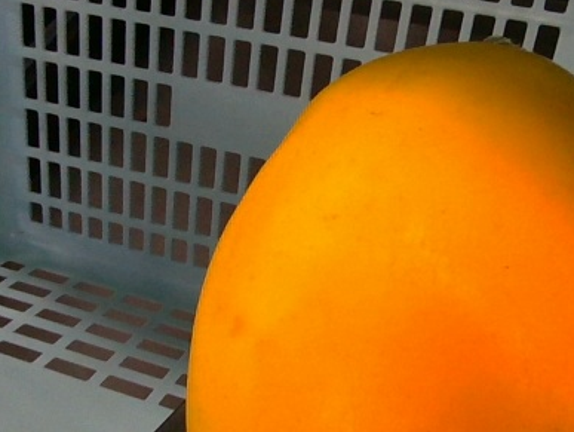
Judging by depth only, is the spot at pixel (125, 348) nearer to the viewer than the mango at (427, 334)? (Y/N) N
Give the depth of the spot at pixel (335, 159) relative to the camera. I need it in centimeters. It's roughly 7 cm from the lens.
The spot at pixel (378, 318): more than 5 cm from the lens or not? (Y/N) Y
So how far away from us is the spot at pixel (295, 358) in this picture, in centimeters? Close to 6 cm.
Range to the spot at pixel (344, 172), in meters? The spot at pixel (344, 172) sits about 0.07 m away.
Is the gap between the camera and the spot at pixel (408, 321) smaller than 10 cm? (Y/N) Y
